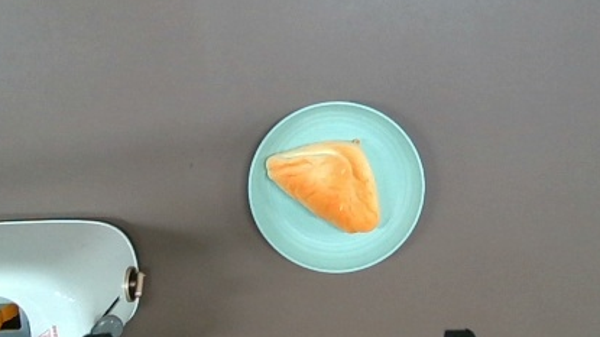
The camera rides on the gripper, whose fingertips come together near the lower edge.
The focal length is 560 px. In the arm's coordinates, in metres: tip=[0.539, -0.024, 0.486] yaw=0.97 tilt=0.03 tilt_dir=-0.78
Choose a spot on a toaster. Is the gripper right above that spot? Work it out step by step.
Toaster: pixel (71, 275)
Where the gripper would land: (315, 115)
Offset right in the picture ~ -0.234 m
Offset up in the picture ~ -0.133 m
Picture right, in the arm's axes = (cos(yaw), sin(yaw)) = (cos(0.97), sin(0.97)) = (0.565, 0.825)
Picture up, in the arm's axes = (-sin(yaw), cos(yaw)) = (-0.825, 0.565)
Move = offset right * picture right + offset up * picture up = -0.234 * (0.565, 0.825) + (-0.133) * (-0.825, 0.565) = (-0.022, -0.268) m
Goal = tip + move = (0.539, -0.024) + (-0.022, -0.268) = (0.517, -0.292) m
Distance to move = sqrt((-0.022)**2 + (-0.268)**2) = 0.269 m
Lined up (within 0.02 m)? 0.269 >= 0.02, so no
